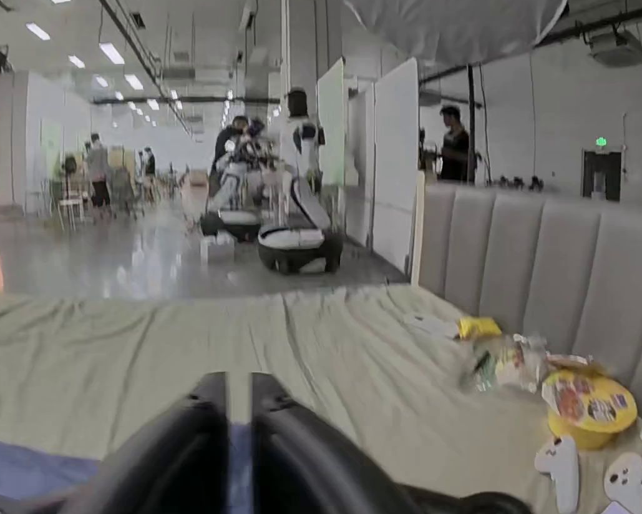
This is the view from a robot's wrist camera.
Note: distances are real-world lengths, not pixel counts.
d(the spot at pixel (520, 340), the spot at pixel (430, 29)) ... 38.5 inches
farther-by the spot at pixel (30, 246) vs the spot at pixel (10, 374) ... 108.8 inches
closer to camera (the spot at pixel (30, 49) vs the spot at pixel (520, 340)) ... the spot at pixel (520, 340)
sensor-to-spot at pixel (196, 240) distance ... 158.1 inches
